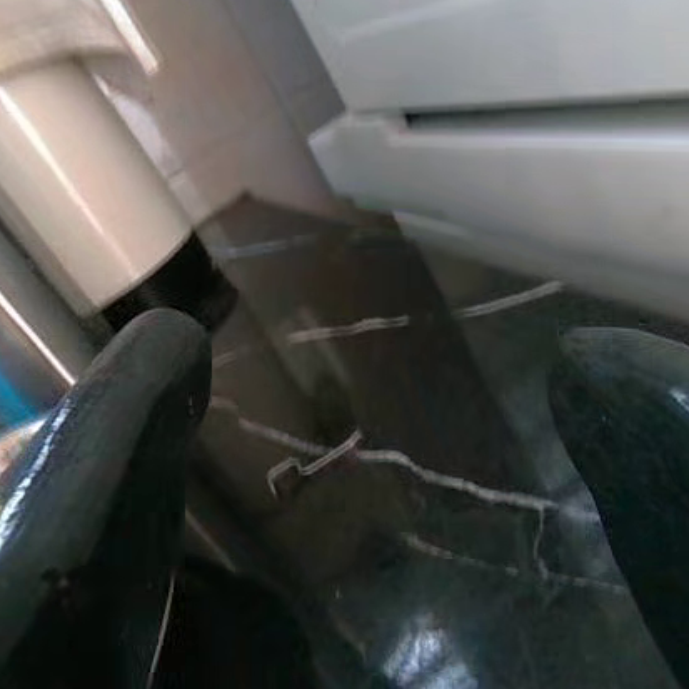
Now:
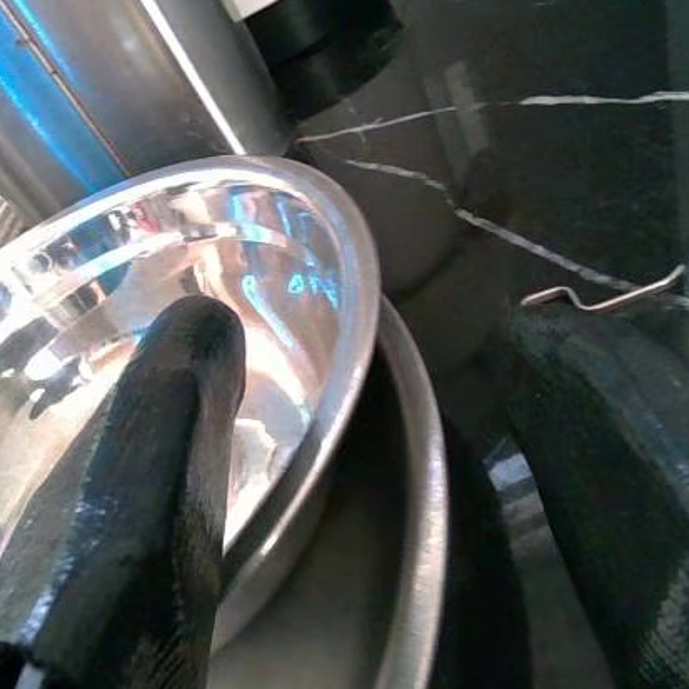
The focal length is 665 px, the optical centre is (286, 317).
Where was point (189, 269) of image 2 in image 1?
hidden
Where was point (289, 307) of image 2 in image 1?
hidden
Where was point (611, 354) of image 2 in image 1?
on the gripper
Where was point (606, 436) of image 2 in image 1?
on the gripper
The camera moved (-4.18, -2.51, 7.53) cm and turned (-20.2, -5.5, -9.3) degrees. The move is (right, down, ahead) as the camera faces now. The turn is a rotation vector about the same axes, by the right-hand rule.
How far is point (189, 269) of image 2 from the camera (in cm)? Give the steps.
In image 1: hidden, so can't triangulate
Estimated depth ≈ 18.7 cm
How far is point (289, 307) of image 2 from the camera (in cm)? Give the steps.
In image 1: hidden, so can't triangulate
Estimated depth ≈ 15.9 cm
